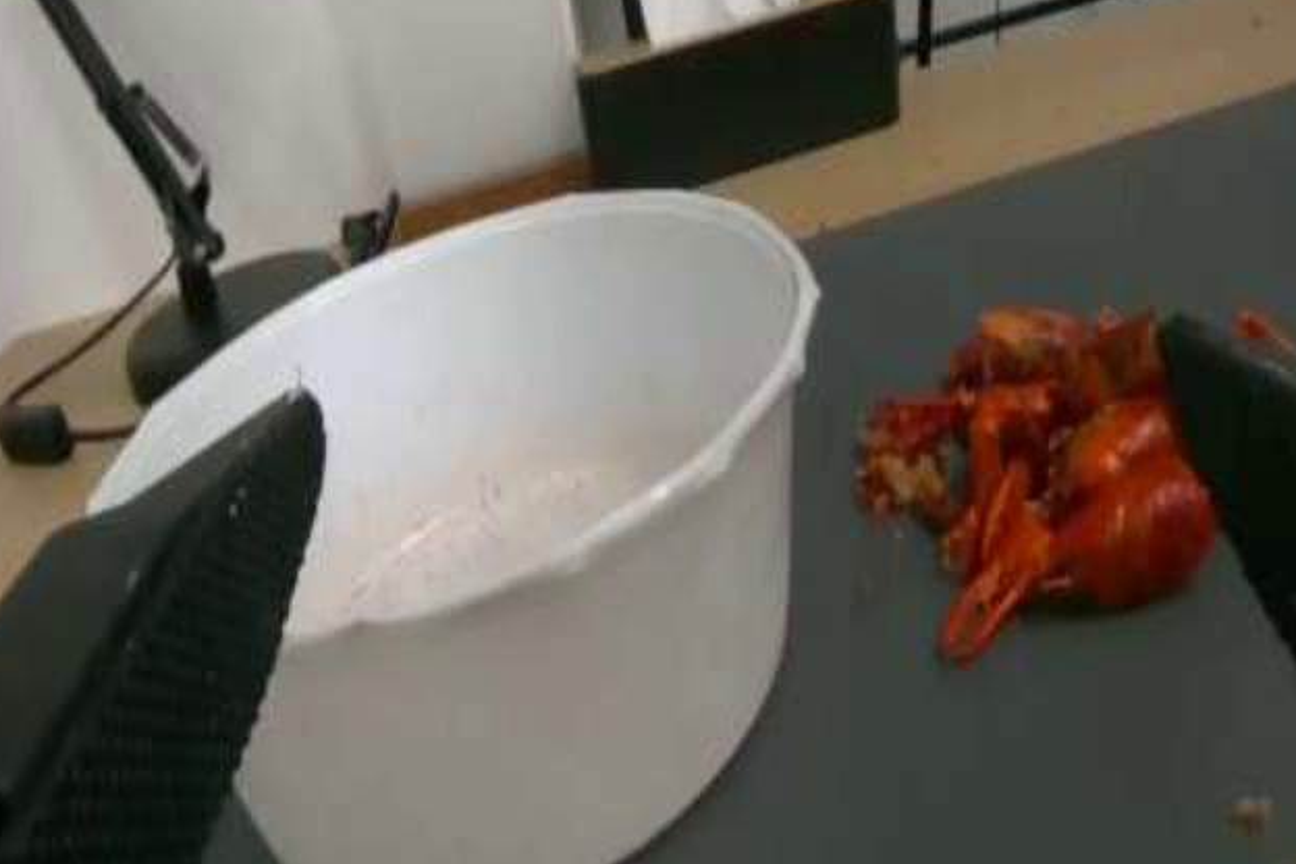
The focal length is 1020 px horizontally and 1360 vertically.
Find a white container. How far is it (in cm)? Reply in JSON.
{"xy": [536, 628], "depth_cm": 23.1}
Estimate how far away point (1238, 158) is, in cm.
58.7
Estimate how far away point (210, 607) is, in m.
0.12
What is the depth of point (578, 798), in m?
0.26
